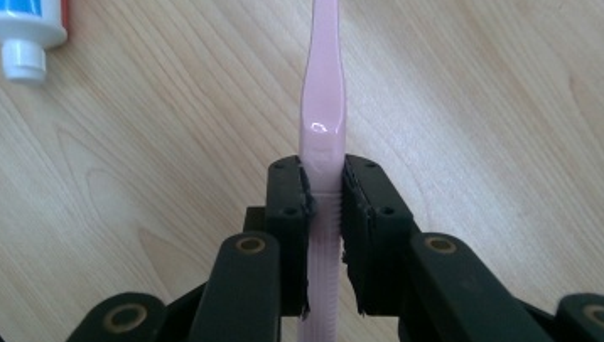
**How far is point (415, 90) from where the picture was taken? Give it in centimeters.**
19.8cm

**If you stretched a string from point (277, 63) straight to point (474, 187), how long would it be? Give it in centimeters.**
12.6cm

**Let me check the distance from point (522, 223) to point (559, 235). Give it in centimeters.**
2.1cm

**What distance is point (522, 223) from the camera at? Give it in centimeters.**
20.1cm

